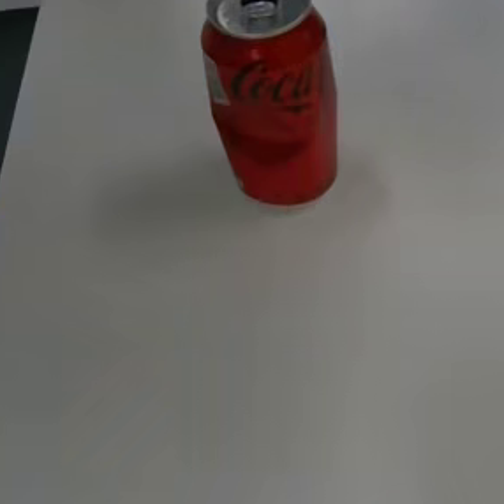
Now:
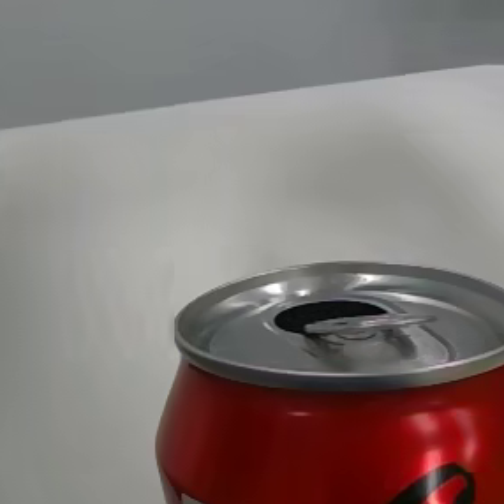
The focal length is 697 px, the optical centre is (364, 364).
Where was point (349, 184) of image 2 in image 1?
out of view
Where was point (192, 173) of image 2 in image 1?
out of view
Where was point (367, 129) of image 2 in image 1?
out of view
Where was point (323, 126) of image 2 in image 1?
out of view
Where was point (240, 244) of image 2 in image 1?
out of view
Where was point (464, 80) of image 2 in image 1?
out of view
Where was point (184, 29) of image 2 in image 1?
out of view
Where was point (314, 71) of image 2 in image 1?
out of view
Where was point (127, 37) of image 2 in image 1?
out of view
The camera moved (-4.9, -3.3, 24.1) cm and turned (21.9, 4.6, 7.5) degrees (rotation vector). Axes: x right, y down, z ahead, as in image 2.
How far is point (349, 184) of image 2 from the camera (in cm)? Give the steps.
In image 1: out of view, so can't triangulate
Depth by eye ≈ 55.1 cm
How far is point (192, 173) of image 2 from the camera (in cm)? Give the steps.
In image 1: out of view, so can't triangulate
Depth by eye ≈ 58.6 cm
